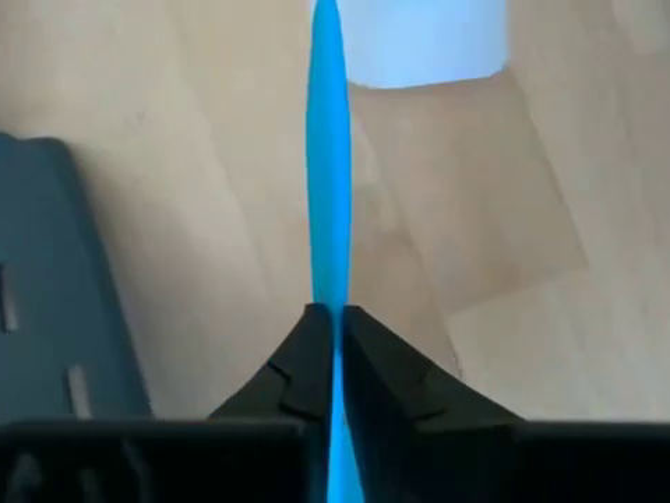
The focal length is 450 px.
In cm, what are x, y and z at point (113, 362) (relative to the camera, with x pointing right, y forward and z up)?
(-5.9, 11.7, -3.0)

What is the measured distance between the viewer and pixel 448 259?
0.143 meters

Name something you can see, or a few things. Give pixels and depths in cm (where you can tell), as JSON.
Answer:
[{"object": "teal spatula", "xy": [327, 166]}, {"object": "black slotted turner", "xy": [11, 292], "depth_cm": 12.7}]

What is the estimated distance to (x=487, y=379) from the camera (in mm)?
142

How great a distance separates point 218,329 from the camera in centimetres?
14.7

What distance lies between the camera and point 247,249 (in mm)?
147

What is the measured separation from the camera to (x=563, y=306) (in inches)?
5.54

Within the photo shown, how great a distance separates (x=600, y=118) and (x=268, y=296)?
0.373 ft

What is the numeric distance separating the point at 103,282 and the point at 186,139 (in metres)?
0.054

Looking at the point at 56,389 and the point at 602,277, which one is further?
the point at 602,277

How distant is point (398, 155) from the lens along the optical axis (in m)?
0.144

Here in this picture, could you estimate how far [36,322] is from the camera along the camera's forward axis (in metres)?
0.123

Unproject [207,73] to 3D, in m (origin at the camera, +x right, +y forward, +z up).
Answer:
(-0.043, 0.147, 0.059)

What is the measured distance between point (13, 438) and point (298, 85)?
0.132 metres

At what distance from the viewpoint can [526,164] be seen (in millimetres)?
141

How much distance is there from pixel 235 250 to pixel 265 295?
18mm
